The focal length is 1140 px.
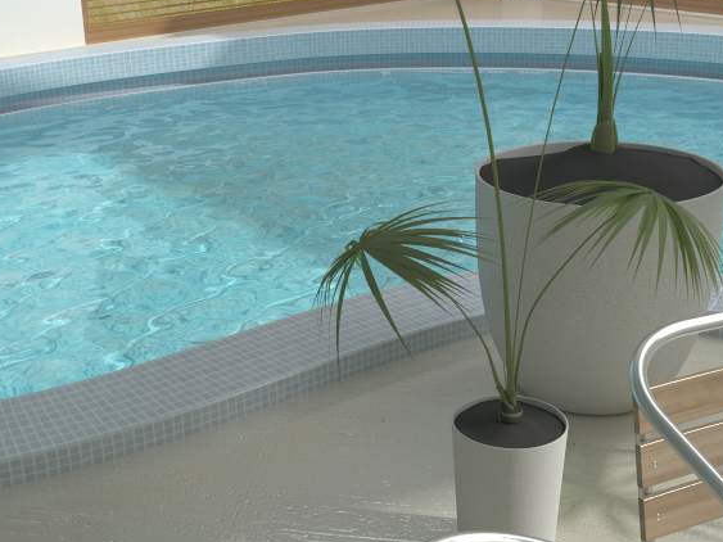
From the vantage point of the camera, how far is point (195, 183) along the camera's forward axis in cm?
634

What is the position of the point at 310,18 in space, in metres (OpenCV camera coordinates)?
(-0.47, -2.29, 10.31)

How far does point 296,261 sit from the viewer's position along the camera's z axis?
5128mm

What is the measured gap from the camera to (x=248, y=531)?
106 inches

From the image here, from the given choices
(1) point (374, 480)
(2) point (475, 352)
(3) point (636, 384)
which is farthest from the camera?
(2) point (475, 352)

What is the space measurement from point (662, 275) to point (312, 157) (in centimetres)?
407

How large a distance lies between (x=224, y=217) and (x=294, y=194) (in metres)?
0.51

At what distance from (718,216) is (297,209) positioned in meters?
3.11

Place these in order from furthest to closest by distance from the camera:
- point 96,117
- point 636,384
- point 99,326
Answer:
point 96,117, point 99,326, point 636,384

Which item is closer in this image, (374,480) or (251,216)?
(374,480)

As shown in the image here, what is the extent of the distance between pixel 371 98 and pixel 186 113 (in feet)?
4.42

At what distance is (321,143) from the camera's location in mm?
7103

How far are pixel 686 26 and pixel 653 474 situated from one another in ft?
24.4

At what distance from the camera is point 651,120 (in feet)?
24.4

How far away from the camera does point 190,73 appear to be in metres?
8.95

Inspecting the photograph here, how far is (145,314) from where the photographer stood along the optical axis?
15.0 feet

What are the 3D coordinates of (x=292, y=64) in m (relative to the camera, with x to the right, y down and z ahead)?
(-0.57, -1.68, 9.25)

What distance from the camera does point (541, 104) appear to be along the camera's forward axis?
7.93m

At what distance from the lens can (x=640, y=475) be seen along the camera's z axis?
6.18ft

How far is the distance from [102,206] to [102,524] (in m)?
3.49

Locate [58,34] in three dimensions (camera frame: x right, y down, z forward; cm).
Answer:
(-244, -191, 901)

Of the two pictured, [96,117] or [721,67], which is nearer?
[96,117]

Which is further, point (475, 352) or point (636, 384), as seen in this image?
point (475, 352)
